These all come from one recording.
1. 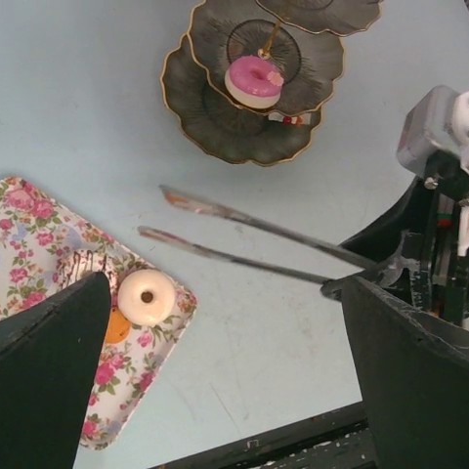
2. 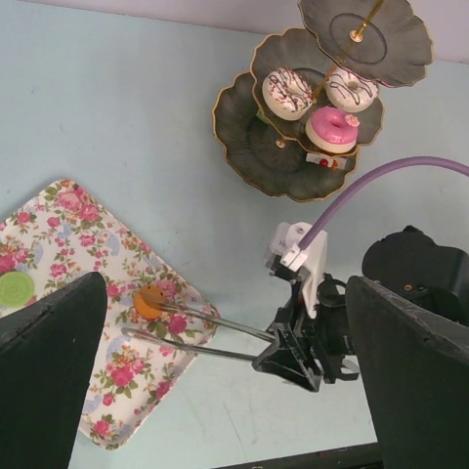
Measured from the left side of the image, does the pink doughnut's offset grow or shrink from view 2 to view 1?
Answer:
shrink
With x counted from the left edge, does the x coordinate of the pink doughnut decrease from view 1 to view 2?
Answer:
no
